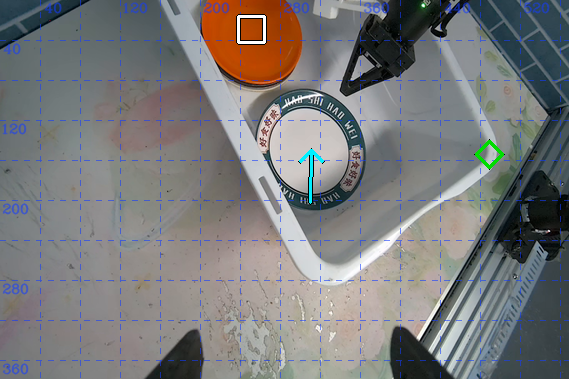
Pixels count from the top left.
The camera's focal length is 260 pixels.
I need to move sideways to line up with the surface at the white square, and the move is 2.4 inches left.
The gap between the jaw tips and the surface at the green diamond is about 14.7 inches.
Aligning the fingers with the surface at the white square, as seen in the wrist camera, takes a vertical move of 4.6 inches up.
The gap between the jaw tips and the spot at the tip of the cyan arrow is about 13.9 inches.
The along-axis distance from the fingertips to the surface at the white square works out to 16.0 inches.
